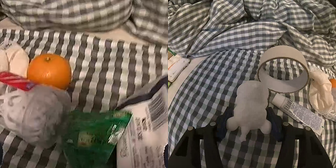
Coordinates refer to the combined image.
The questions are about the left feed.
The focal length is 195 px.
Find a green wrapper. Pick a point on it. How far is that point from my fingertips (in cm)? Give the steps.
Where the fingertips would meet: pixel (85, 138), depth ≈ 12.9 cm
Green wrapper: pixel (94, 141), depth ≈ 16.7 cm
Forward = object depth − fingertip depth = 16.7 − 12.9 = 3.8 cm
Right of the fingertips ≈ 0.8 cm
Down from the fingertips ≈ 1.3 cm
Distance = √(forward² + right² + down²) = √(3.8² + 0.8² + 1.3²) = 4.1 cm
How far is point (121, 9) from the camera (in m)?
0.278
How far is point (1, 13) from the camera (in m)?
0.370
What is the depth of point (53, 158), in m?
0.189
